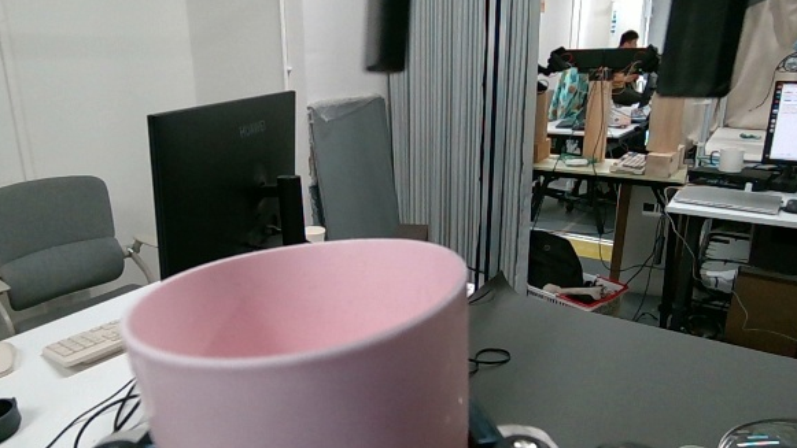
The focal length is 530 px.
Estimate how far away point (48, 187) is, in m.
1.972
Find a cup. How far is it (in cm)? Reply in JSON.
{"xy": [301, 369], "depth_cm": 8.1}
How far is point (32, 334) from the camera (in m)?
1.082
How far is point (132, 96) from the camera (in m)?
2.332
